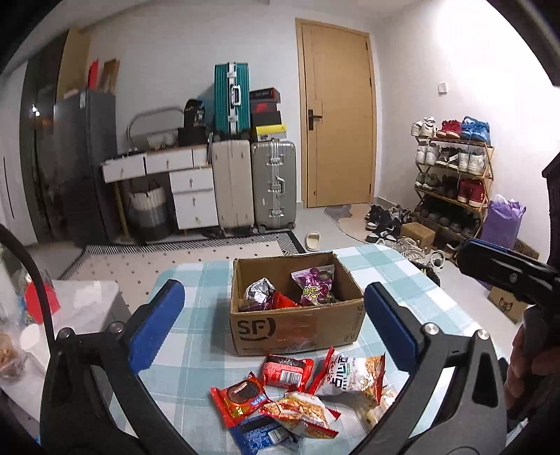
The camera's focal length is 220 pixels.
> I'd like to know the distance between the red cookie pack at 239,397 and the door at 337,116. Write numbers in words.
three hundred seven centimetres
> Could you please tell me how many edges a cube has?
Twelve edges
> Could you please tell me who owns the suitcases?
I can't tell from the photo who owns them.
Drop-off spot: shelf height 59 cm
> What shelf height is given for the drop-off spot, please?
59 cm
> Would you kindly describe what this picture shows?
A robot's gripper reaches over a table with an open box and several shiny packs, in a room with suitcases, a desk and a rack of shoes.
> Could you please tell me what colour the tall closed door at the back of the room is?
Light brown
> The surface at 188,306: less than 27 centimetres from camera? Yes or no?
no
